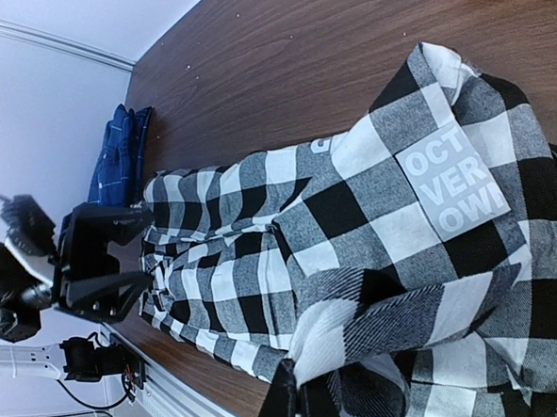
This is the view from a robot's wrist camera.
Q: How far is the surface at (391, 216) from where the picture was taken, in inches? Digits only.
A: 8.1
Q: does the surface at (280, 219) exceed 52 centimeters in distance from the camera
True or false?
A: false
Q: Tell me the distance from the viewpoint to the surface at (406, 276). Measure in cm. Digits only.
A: 20.1
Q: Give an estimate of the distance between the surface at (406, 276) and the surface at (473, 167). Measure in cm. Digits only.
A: 8.5
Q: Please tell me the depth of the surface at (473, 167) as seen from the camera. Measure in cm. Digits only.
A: 16.9
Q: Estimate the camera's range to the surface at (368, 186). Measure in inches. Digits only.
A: 8.4
